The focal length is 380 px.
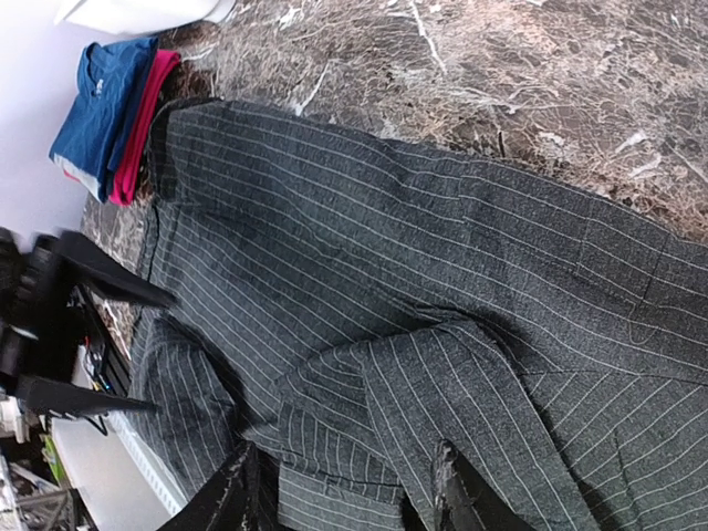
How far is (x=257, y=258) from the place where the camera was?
0.298 meters

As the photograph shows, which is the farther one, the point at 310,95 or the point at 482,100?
the point at 310,95

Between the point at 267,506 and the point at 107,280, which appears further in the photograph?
the point at 267,506

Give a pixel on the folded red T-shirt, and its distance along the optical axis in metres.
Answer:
(142,121), 0.415 metres

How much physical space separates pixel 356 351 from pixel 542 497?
130 millimetres

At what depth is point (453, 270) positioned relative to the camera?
194mm

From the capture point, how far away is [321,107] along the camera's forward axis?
28.5 centimetres

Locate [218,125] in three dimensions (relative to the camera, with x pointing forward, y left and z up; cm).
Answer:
(29.9, 10.8, 12.1)

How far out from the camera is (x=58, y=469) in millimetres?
2144

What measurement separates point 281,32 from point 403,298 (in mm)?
283

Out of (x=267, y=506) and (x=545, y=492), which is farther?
(x=267, y=506)

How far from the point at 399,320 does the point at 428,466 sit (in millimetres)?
90

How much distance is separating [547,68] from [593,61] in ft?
0.103

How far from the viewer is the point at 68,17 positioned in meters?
0.371

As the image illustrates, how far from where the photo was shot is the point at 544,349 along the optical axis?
17.1 centimetres

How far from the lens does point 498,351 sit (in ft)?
0.549

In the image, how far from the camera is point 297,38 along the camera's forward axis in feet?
1.014

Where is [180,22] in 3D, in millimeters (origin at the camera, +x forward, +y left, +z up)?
(389, 211, 314)
